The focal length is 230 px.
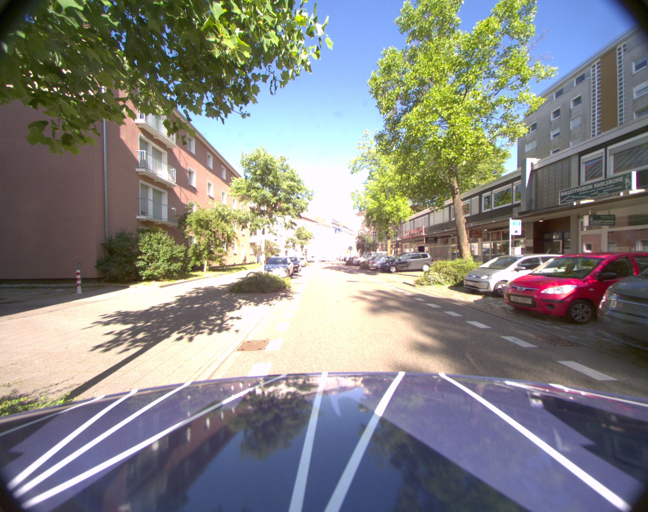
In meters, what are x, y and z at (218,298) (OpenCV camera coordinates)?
(-4.15, 1.56, 8.82)

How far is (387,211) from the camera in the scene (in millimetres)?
22091

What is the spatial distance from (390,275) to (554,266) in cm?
1177

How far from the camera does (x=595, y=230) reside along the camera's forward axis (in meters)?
12.3

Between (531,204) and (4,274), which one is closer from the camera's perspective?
(4,274)

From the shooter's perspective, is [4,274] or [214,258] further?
[214,258]

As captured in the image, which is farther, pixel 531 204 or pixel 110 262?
pixel 531 204

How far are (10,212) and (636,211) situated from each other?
28504 millimetres

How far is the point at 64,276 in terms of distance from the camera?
10783 mm

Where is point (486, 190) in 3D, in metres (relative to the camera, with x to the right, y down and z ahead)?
(13.51, -5.68, 19.06)

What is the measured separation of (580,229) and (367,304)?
1346cm

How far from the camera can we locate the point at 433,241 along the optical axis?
86.4 ft

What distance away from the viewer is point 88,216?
10.8 metres

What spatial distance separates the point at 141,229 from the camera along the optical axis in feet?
44.7

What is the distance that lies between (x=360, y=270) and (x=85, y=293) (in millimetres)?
20259

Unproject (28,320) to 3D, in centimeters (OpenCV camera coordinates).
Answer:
(-765, 160, 587)

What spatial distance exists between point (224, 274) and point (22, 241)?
9.76m

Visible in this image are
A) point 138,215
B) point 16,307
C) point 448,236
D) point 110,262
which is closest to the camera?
point 16,307

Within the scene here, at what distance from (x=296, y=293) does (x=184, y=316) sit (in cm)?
478

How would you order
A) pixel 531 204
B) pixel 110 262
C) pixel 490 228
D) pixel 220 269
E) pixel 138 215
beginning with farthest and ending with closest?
pixel 220 269, pixel 490 228, pixel 531 204, pixel 138 215, pixel 110 262

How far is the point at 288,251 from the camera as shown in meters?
56.0

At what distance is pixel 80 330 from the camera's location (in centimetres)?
514

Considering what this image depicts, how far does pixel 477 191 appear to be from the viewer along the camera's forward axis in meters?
20.0
